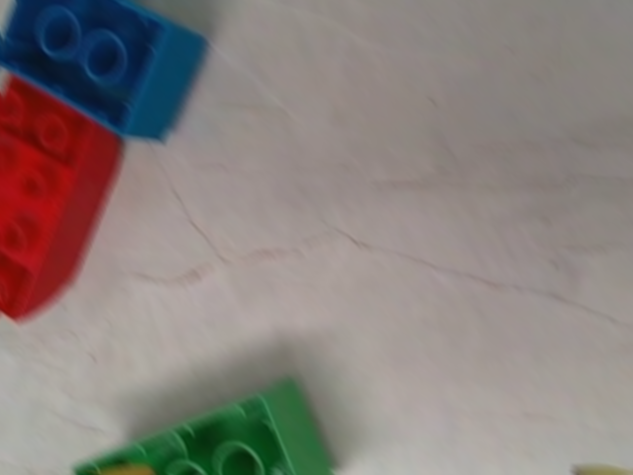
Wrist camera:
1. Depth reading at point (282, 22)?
About 191 millimetres.
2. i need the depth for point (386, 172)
About 183 millimetres.
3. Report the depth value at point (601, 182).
About 164 millimetres.
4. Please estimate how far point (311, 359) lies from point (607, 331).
About 77 millimetres.
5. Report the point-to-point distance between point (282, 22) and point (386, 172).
About 50 millimetres.
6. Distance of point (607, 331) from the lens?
About 166 millimetres.
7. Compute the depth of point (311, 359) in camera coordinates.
About 193 millimetres.
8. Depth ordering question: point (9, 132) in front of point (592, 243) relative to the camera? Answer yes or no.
No.
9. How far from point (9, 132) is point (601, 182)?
About 159 millimetres.
